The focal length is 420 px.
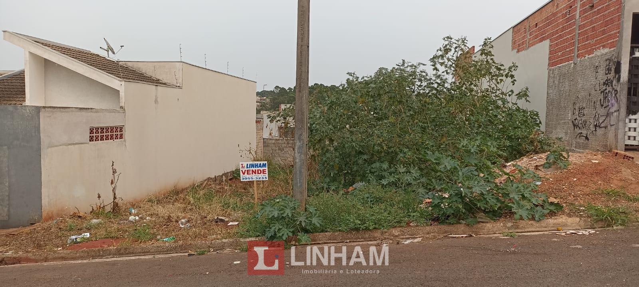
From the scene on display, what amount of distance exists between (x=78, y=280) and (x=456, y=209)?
5.14 metres

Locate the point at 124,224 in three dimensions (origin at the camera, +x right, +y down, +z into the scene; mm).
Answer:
(-3565, 1489, 7754)

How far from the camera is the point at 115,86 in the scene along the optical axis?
33.3 ft

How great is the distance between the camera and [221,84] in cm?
1609

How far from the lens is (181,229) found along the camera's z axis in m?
7.12

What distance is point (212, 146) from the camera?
50.1 feet

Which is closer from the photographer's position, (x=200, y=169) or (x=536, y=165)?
(x=536, y=165)

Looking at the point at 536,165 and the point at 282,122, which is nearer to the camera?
the point at 536,165

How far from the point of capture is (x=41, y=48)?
10180 mm

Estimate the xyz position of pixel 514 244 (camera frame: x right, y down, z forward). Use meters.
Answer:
(2.53, 1.32, 5.51)

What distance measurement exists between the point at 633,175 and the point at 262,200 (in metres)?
7.25

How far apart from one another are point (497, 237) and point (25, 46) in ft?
36.5

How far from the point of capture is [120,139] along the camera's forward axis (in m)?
10.0

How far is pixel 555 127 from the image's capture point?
1150 cm

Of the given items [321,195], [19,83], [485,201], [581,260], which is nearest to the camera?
[581,260]

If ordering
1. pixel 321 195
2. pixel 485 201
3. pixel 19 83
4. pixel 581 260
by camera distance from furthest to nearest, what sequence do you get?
pixel 19 83 → pixel 321 195 → pixel 485 201 → pixel 581 260

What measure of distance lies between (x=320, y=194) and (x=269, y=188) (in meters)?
3.54

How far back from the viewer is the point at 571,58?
1069 cm

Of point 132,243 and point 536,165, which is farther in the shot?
point 536,165

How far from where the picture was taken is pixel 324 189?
8938 millimetres

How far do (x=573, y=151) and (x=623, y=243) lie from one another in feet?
18.1

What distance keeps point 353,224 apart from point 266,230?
126 cm

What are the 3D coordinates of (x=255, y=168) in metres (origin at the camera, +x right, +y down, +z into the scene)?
(-1.13, 0.43, 7.41)
